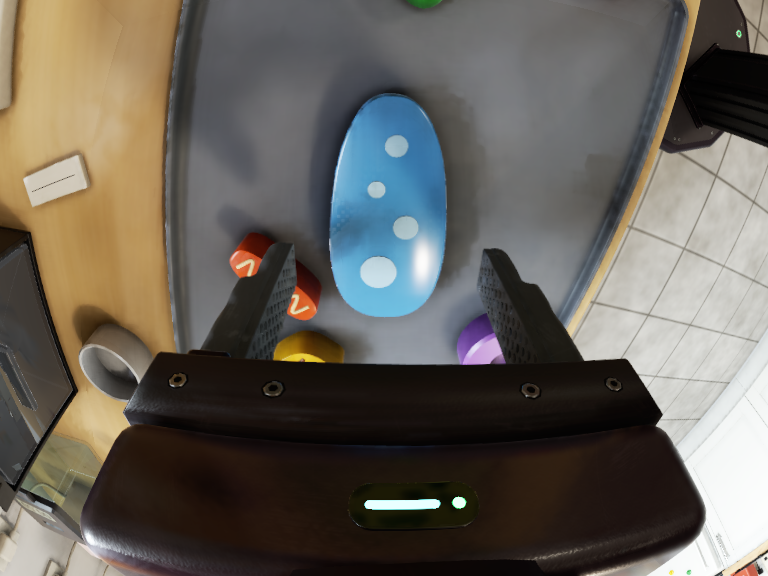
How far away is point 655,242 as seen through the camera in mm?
1062

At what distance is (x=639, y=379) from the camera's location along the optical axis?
0.073 meters

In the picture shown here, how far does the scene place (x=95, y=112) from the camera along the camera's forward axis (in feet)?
0.536

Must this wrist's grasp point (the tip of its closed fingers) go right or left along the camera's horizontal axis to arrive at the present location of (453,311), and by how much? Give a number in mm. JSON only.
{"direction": "right", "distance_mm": 40}

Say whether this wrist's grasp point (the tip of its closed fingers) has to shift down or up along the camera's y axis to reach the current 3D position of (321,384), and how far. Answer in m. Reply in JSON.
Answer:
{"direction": "down", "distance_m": 0.028}

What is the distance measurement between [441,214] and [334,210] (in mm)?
49

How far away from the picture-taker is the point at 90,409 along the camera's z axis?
0.298m

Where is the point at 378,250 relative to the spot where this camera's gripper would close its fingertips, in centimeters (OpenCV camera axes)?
(-0.4, -0.8, 2.0)

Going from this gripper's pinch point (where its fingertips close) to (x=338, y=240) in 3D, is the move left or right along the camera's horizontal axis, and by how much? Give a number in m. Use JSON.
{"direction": "left", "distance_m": 0.023}

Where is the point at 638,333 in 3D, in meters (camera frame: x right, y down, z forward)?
(0.981, 0.175, 1.263)

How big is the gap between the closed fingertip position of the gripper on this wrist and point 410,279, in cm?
3.1

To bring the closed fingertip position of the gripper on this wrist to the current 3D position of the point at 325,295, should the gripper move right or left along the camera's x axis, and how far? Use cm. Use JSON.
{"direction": "left", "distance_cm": 3.6}

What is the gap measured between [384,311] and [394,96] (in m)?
0.107

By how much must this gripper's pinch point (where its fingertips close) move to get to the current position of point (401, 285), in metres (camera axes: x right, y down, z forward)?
(0.007, 0.008, 0.031)

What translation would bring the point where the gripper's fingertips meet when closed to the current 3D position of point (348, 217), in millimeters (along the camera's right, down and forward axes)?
(-18, -23, 11)

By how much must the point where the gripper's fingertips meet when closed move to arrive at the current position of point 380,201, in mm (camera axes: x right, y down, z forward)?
(-3, -29, 7)

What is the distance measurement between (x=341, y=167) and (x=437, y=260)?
0.064 metres

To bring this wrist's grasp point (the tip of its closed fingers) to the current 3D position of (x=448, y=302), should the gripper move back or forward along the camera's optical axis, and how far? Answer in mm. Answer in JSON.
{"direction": "forward", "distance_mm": 64}

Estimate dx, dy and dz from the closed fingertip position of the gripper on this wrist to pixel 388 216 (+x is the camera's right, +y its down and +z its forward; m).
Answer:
(0.000, -0.023, 0.011)

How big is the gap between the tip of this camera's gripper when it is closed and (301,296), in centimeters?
5.7
